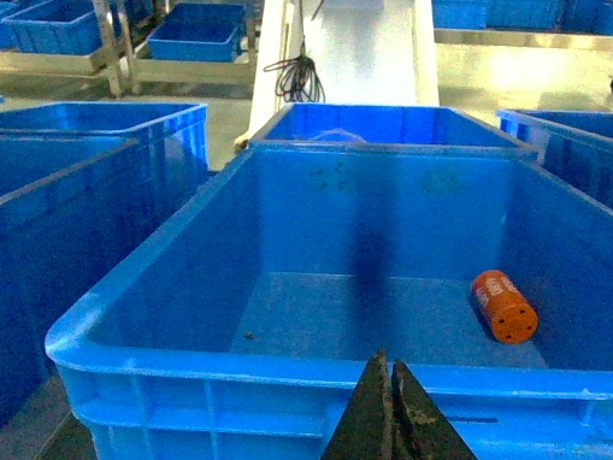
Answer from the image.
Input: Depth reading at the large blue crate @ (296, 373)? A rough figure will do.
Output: 6in
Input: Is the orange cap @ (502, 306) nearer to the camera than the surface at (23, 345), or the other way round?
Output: the surface at (23, 345)
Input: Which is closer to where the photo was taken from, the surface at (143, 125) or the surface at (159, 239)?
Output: the surface at (159, 239)
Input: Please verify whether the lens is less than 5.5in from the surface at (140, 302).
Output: no
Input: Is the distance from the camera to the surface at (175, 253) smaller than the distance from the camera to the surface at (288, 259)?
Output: yes
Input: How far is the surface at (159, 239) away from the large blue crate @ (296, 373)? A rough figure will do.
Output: 6in
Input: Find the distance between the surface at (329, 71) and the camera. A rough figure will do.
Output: 48in
